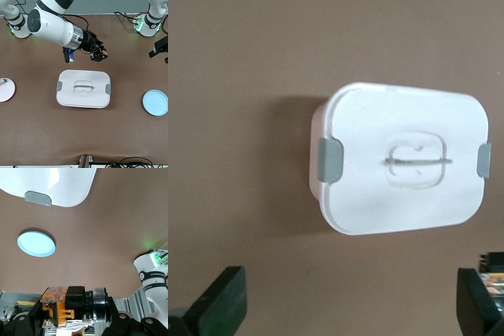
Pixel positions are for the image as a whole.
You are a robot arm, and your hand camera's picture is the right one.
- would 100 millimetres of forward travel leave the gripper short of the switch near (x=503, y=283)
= yes
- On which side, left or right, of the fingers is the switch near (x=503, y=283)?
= right
